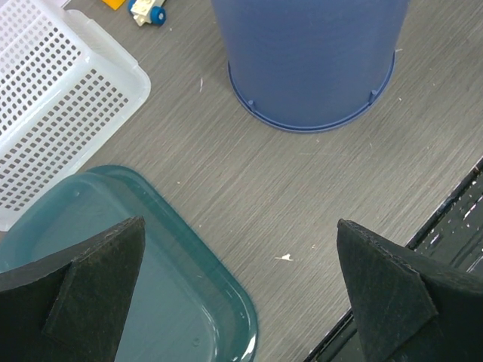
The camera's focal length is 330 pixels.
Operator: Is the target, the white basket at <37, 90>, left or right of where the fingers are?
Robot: Should be left.
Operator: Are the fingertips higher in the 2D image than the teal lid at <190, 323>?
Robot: Yes.
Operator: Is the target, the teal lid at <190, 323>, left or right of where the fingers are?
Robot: Should be left.
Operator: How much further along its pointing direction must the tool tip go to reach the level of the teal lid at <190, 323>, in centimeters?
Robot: 2.9 cm in the pointing direction.
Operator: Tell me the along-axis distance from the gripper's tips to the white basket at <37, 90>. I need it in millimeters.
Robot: Close to 296 mm.
